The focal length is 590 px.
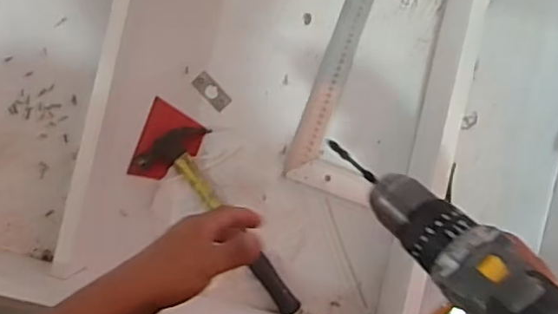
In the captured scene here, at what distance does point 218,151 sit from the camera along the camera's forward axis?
806 millimetres

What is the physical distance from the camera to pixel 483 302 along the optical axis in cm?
39.2

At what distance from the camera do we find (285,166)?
2.684ft

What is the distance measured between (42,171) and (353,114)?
16.89 inches

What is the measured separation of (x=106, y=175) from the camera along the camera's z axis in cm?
72.5

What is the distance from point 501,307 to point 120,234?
529 mm

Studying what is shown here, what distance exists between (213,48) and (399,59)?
24.7 cm

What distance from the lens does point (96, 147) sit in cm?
69.7

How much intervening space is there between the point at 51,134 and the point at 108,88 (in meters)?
0.143

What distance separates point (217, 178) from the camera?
2.630ft

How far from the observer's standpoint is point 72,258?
0.691m

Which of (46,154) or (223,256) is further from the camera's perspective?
(46,154)

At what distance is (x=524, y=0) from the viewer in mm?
873

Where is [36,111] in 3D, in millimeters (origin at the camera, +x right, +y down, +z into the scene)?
(-329, -62, 777)

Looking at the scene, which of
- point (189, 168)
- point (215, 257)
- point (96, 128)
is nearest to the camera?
point (215, 257)

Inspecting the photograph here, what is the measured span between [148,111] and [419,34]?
0.369 metres

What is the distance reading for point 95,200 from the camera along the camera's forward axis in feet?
2.318

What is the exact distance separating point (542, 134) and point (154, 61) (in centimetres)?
54.2

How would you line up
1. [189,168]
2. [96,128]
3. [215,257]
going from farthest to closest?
1. [189,168]
2. [96,128]
3. [215,257]

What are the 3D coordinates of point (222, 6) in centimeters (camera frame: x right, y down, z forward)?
(-8.0, -20.3, 81.9)

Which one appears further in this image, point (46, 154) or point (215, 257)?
point (46, 154)

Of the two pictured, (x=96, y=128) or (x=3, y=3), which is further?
(x=3, y=3)

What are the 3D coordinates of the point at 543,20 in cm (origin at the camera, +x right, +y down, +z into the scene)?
(36.1, -18.6, 88.3)
